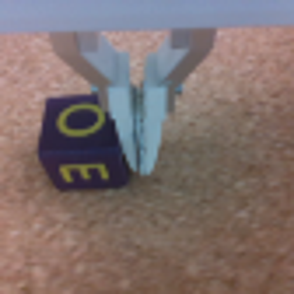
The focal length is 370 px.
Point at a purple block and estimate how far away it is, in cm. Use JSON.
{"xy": [78, 148], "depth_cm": 15.7}
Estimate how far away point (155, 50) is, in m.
0.243
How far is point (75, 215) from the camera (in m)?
0.178
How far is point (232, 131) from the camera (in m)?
0.204
